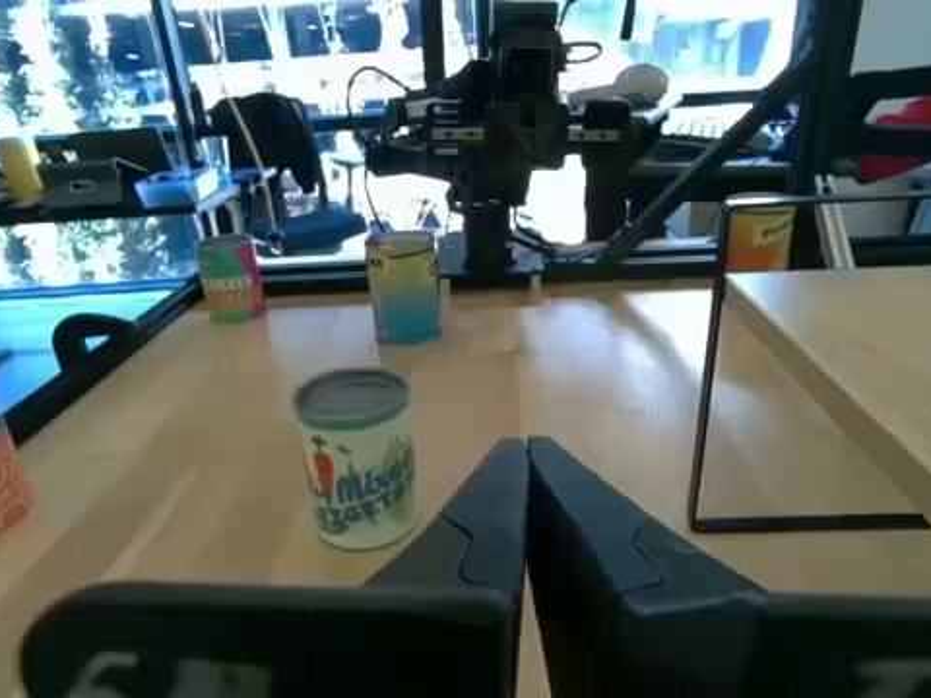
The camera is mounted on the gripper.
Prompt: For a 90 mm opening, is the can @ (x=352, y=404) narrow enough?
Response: Yes.

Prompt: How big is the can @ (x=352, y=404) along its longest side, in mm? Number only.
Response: 102

